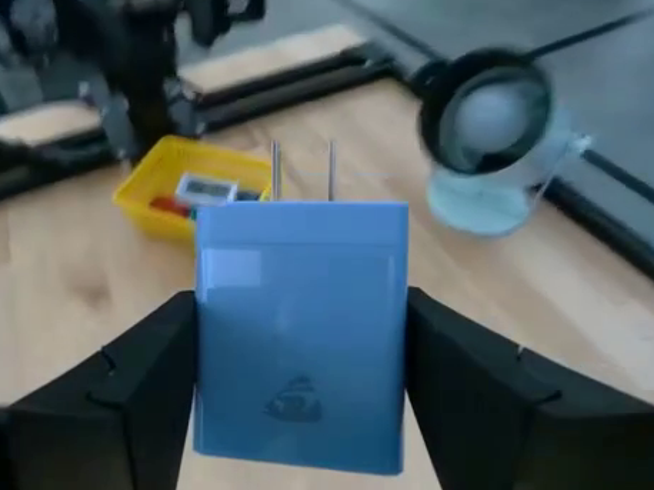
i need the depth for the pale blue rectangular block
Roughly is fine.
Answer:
Around 9 centimeters
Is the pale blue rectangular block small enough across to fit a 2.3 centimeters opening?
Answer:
No
